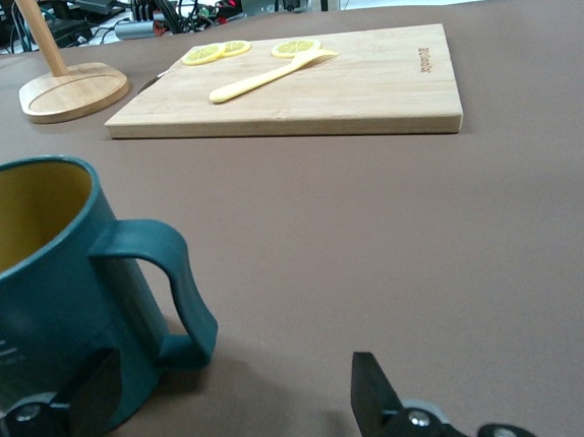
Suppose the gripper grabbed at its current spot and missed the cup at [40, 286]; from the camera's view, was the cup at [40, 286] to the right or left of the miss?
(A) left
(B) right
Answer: A
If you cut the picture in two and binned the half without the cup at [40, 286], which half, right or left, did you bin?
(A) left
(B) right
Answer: B
